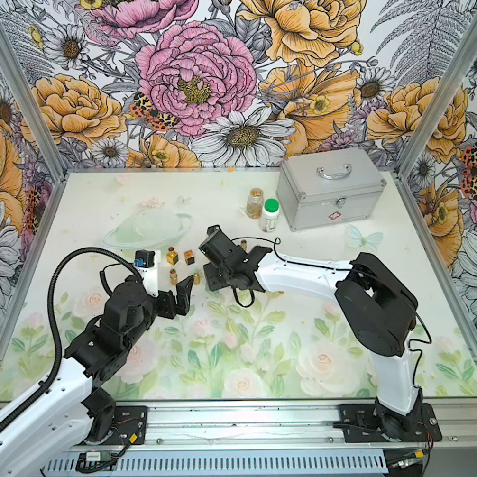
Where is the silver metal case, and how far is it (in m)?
(318, 188), 0.993 m
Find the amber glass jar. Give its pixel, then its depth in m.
(255, 203), 1.081 m
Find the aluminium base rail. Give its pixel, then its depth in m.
(183, 441), 0.749 m
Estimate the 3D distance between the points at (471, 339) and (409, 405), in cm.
41.3
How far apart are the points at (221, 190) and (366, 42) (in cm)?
58.6
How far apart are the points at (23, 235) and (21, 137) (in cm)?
28.5
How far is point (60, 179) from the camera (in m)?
1.269
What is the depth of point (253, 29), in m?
0.914
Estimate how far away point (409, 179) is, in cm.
126.5
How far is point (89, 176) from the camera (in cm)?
125.1
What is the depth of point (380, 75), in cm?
101.5
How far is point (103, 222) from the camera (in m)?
1.104
